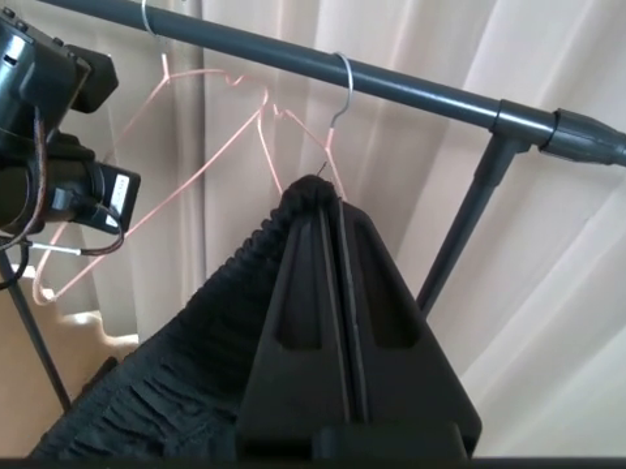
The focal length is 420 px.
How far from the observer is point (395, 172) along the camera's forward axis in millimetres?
642

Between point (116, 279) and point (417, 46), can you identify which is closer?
point (417, 46)

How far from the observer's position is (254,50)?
34.9cm

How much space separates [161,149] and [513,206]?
61.1 cm

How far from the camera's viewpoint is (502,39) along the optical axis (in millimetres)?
483

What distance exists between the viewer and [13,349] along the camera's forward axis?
49.03 inches

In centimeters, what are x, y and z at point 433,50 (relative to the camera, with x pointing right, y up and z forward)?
(14.7, 22.6, 51.9)

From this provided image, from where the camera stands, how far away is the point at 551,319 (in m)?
0.723

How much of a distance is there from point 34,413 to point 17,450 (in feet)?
0.323

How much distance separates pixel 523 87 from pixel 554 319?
416 mm

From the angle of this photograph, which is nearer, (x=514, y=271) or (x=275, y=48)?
(x=275, y=48)

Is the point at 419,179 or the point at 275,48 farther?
the point at 419,179

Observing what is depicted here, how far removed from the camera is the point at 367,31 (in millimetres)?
534

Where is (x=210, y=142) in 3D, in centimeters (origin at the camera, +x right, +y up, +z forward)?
(-17.9, 16.1, 73.1)

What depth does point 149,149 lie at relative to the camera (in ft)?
2.604

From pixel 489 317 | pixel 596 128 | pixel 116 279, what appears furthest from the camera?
pixel 116 279

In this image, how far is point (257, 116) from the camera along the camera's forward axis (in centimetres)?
66.5

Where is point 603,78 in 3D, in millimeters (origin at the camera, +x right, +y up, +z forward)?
(320, 172, 470)

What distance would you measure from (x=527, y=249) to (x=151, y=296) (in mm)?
907

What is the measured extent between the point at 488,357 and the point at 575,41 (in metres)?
0.593

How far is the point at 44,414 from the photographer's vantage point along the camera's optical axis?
113.5 centimetres

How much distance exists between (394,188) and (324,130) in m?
0.140

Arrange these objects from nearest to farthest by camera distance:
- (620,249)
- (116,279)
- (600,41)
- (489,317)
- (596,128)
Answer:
(596,128) → (600,41) → (620,249) → (489,317) → (116,279)
